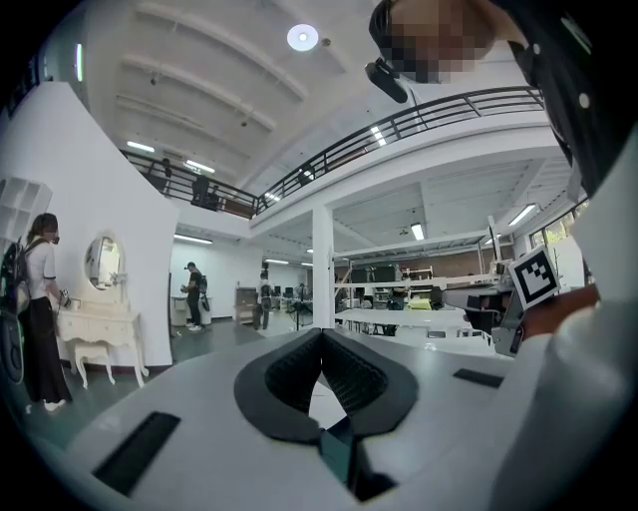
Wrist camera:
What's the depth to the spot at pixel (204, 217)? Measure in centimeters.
296 centimeters.
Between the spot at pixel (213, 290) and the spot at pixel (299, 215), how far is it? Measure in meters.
3.62 meters.
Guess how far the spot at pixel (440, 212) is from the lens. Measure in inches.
108 inches.
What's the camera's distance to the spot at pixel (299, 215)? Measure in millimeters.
2603 millimeters.
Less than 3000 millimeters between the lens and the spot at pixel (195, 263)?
No.
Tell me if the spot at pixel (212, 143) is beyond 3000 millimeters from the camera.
Yes.
